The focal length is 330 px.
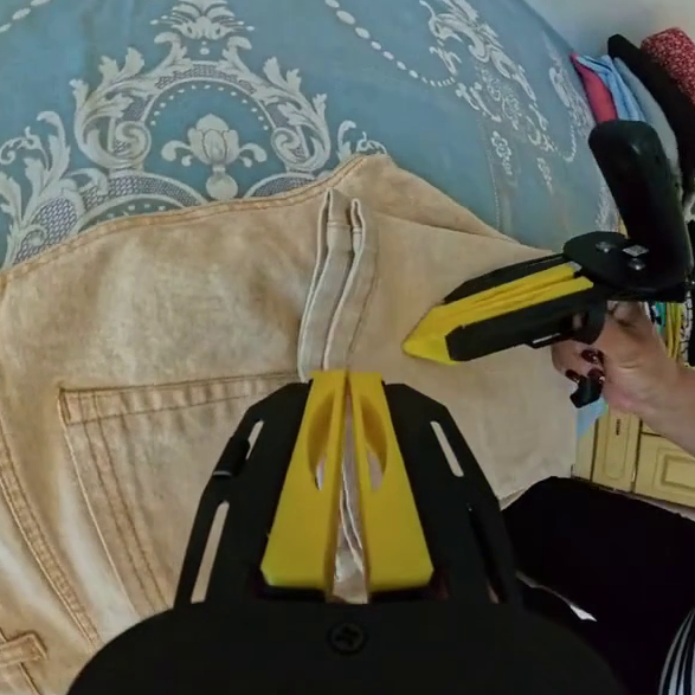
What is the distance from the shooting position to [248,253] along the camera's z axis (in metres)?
0.141

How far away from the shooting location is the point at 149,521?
0.122 metres

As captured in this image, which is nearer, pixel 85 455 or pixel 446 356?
pixel 85 455

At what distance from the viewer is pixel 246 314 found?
14.1cm

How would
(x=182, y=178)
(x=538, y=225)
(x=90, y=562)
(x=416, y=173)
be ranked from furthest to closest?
(x=538, y=225)
(x=416, y=173)
(x=182, y=178)
(x=90, y=562)

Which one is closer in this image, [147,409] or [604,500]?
[147,409]

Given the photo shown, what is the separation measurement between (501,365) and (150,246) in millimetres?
243

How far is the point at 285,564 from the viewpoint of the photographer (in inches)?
2.32

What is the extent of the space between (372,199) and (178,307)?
0.404 feet

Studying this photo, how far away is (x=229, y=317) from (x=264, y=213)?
52mm

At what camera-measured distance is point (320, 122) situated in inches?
7.45

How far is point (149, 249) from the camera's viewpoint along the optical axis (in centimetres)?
12.0

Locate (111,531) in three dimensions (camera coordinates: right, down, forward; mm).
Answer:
(-108, 79, 112)

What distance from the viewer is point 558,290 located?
150 millimetres

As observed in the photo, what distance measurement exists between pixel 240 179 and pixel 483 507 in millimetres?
185

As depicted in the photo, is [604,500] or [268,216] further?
[604,500]

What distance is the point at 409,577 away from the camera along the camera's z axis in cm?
5.6

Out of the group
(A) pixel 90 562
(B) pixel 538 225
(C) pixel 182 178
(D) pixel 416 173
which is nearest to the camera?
(A) pixel 90 562

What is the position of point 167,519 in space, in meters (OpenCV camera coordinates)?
(-0.084, 0.077, 0.126)

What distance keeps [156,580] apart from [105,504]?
4.7 cm

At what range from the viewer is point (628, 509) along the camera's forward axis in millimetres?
281

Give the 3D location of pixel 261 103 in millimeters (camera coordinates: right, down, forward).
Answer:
(-52, -149, 168)

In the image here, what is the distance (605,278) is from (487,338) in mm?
75
